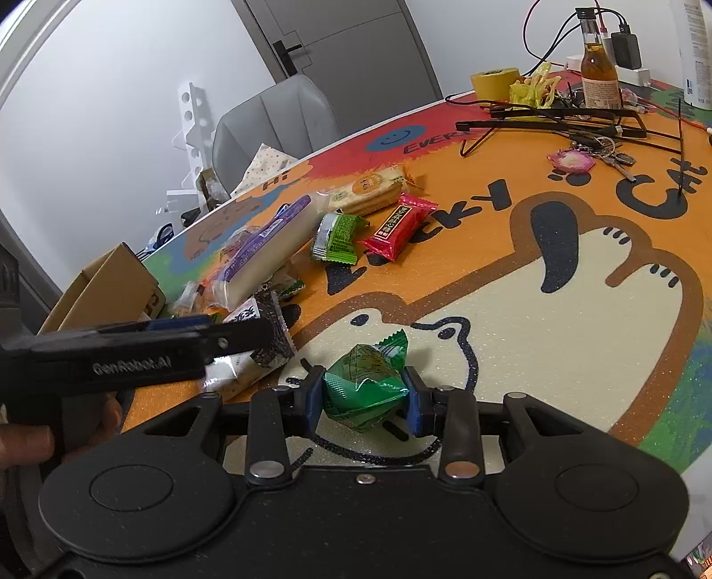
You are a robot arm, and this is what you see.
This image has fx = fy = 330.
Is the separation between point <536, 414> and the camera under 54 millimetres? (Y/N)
N.
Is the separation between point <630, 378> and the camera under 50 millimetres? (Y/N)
N.
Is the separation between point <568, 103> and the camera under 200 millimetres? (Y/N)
N.
